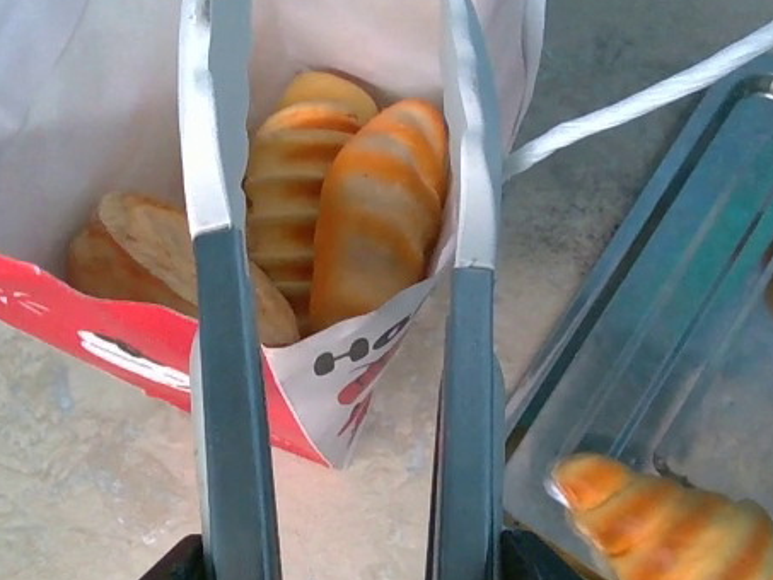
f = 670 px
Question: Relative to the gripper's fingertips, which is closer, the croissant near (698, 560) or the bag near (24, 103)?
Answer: bag

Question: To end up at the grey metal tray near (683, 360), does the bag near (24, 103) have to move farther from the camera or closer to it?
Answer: farther

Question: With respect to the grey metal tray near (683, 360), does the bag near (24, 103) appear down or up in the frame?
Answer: up

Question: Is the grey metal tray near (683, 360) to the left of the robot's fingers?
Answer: no

